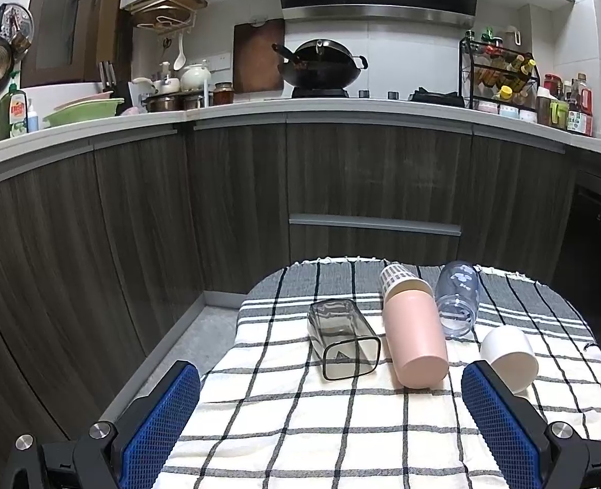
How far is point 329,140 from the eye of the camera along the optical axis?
972mm

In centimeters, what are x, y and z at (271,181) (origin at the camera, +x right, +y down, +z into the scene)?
(-10.1, -21.6, 107.0)

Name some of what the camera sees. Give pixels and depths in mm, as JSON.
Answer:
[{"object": "pink cup", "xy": [416, 339], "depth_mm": 315}]

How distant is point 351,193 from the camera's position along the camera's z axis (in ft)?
3.364

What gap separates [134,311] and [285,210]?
60.2cm

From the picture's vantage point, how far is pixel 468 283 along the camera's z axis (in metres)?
0.402

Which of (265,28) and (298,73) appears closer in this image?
(298,73)

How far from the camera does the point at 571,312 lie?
1.341 ft

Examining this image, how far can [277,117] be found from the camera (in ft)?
3.209

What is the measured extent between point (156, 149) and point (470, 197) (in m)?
1.027

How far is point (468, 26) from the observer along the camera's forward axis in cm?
108.9

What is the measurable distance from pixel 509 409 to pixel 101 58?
1822mm

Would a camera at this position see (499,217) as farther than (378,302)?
Yes

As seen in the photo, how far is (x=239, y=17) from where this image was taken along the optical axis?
1.329m

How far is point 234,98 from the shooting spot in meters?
1.509

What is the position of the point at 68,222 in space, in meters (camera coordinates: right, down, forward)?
(-0.554, -0.066, 0.610)

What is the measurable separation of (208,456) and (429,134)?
97.3cm

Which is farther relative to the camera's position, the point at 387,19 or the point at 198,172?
the point at 387,19
